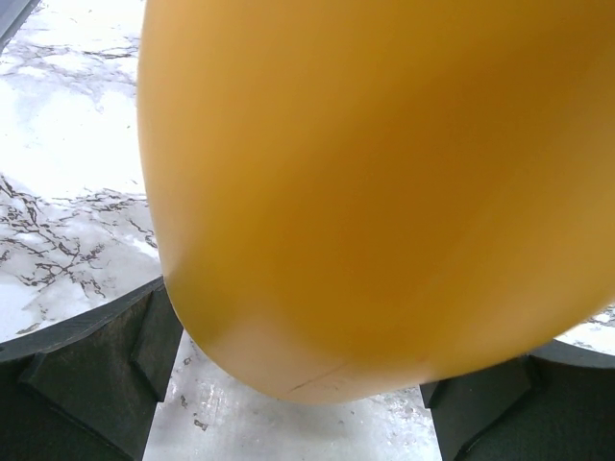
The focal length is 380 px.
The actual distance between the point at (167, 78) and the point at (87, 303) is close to 15 cm.
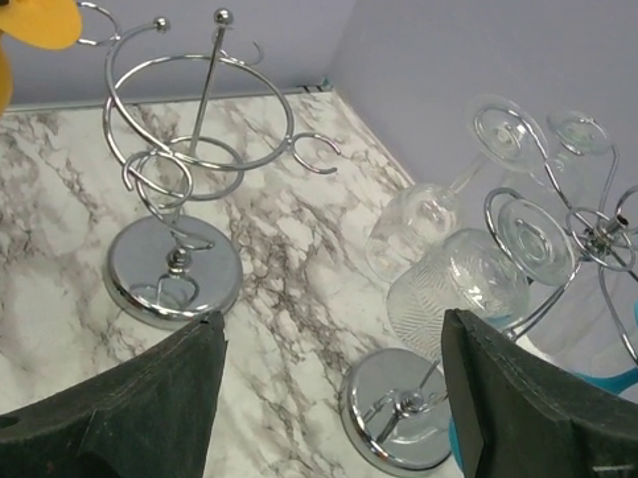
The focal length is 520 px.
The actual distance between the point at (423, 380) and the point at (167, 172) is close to 41 cm.
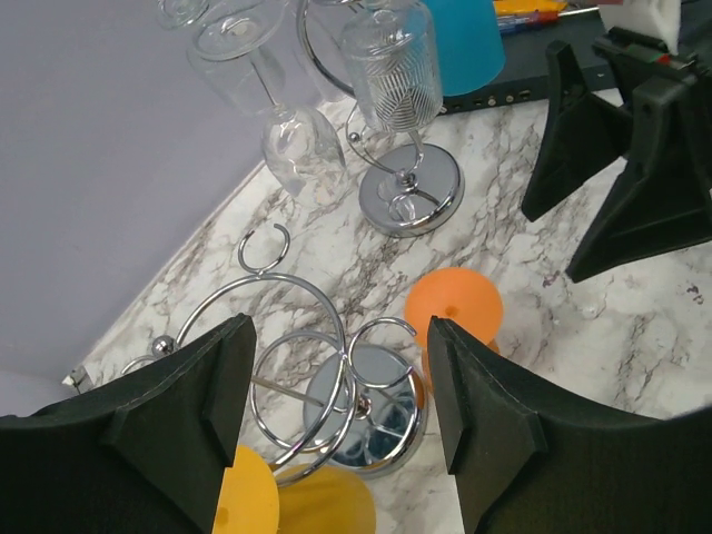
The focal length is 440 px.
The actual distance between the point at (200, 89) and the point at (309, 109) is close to 35 cm.
